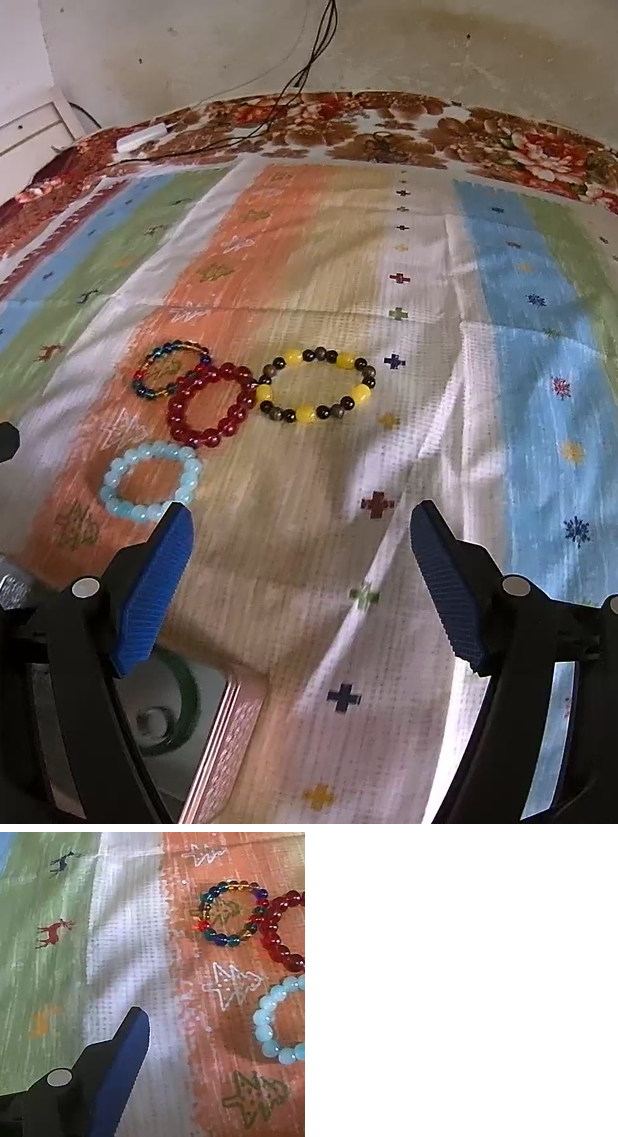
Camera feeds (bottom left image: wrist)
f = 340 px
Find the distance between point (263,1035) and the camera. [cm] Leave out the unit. 21.0
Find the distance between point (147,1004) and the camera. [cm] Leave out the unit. 23.8
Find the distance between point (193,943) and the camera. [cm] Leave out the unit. 25.5
